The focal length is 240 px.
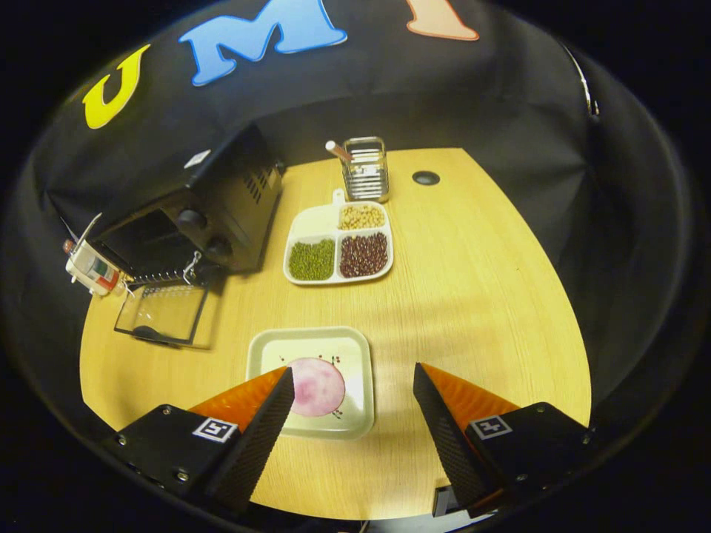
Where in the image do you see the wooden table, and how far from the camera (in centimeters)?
[483, 296], 25.9 centimeters

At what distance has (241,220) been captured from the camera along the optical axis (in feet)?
0.956

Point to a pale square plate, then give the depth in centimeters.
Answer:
(349, 348), 24.8 centimeters

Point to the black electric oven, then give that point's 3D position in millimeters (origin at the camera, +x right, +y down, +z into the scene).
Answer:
(202,207), at (-169, -75, 216)

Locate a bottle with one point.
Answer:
(90, 269)

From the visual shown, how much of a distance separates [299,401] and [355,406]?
0.060 metres

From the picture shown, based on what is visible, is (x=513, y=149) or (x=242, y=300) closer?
(x=242, y=300)

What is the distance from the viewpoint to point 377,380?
22.3 cm

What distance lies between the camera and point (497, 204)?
35.5cm

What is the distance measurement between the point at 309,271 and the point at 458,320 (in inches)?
7.87

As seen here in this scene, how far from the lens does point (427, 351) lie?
23.3cm

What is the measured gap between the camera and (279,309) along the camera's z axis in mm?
298

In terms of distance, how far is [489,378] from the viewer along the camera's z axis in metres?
0.198

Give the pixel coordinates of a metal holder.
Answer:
(364, 169)

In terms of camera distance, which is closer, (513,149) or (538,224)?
(513,149)

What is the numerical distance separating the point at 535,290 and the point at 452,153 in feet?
1.362

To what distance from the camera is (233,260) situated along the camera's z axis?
0.996ft

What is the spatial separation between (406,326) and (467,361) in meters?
0.084

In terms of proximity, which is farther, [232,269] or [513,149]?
[513,149]

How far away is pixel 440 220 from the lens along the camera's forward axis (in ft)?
1.136

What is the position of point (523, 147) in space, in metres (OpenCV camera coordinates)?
(0.439, -0.354, 0.425)

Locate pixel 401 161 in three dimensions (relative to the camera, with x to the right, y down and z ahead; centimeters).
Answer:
(10.1, -26.3, 47.2)
